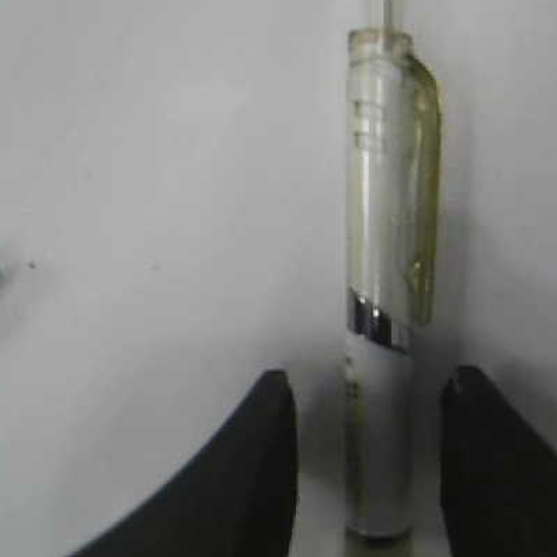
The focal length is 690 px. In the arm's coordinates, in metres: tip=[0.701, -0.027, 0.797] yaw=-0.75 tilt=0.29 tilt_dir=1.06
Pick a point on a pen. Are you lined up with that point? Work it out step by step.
Pen: at (392, 91)
Going straight down, the gripper lands at: (365, 388)
Error right in the image ≈ 0.005 m
Error up in the image ≈ 0.051 m
Image right, in the arm's axes = (cos(yaw), sin(yaw)) = (cos(-0.75), sin(-0.75)) = (0.732, -0.682)
Image up, in the arm's axes = (-sin(yaw), cos(yaw)) = (0.682, 0.732)
Move = error right × image right + error up × image up = 0.005 × (0.732, -0.682) + 0.051 × (0.682, 0.732) = (0.038, 0.034) m
New position = tip + move = (0.701, -0.027) + (0.038, 0.034) = (0.739, 0.007) m
Distance to move = √(0.038² + 0.034²) = 0.051 m
Lined up (within 0.02 m)? 0.051 ≥ 0.02, so no
